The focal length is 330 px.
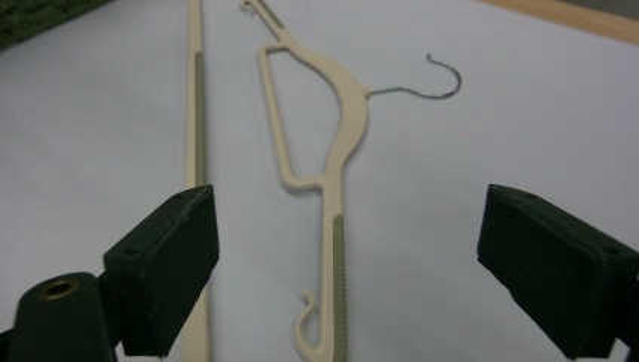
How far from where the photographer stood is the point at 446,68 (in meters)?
0.265

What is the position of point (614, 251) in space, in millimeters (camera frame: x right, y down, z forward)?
(58, 14, 64)

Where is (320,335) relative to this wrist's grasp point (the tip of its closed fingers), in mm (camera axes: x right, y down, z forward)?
(-8, 65, 39)

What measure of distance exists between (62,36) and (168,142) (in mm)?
191

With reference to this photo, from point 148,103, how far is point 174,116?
0.092ft

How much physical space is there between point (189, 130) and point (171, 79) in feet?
0.223

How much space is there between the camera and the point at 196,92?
248mm

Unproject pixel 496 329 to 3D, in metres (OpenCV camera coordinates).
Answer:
(0.083, 0.070, 0.152)

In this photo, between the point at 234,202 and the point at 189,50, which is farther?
the point at 189,50

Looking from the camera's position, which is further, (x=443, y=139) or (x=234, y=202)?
(x=443, y=139)

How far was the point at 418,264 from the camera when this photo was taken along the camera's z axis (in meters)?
0.171

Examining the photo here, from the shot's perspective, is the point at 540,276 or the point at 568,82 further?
the point at 568,82

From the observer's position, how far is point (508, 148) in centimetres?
21.5

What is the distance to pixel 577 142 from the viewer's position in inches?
8.55

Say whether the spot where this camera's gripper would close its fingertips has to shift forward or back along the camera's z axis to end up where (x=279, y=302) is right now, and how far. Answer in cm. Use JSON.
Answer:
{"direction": "forward", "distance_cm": 4.9}

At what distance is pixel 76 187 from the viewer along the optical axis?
203 mm

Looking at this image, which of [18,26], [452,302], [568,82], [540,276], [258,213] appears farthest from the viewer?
[18,26]

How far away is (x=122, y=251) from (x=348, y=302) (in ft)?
0.390

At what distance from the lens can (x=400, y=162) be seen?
21.0 centimetres

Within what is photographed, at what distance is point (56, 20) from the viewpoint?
12.08 inches

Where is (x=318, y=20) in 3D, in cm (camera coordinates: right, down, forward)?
(0.0, -15.3, 31.2)

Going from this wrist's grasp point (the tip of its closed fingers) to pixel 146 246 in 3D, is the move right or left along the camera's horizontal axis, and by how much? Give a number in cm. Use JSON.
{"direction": "left", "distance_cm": 4.4}

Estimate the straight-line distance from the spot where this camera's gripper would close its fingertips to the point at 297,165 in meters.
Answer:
0.102

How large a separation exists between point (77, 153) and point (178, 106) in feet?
0.240

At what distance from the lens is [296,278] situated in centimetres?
16.8

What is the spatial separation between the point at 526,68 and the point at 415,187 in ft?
0.522

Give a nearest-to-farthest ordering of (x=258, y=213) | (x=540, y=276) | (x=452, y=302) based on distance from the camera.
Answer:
(x=540, y=276) < (x=452, y=302) < (x=258, y=213)
